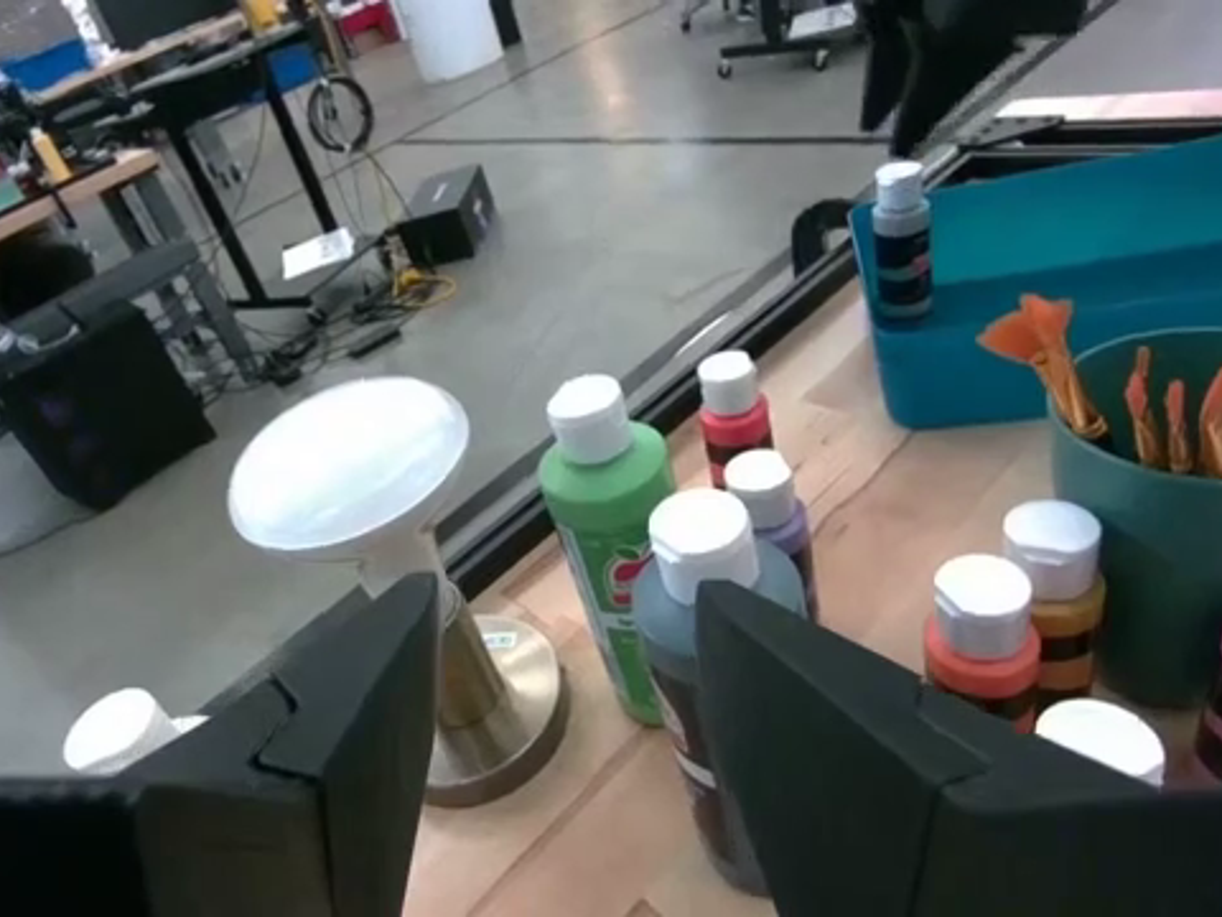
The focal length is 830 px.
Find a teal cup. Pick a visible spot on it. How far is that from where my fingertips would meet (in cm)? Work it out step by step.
Where the fingertips would meet: pixel (570, 610), depth ~ 11.0 cm
Teal cup: pixel (1195, 531), depth ~ 24.7 cm
Forward = object depth - fingertip depth = 24.7 - 11.0 = 13.7 cm
Right of the fingertips ~ 20.3 cm
Down from the fingertips ~ 0.1 cm
Distance = sqrt(forward**2 + right**2 + down**2) = sqrt(13.7**2 + 20.3**2 + 0.1**2) = 24.5 cm
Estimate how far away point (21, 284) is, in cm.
264.9
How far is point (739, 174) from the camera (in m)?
3.115
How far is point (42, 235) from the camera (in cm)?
270.6
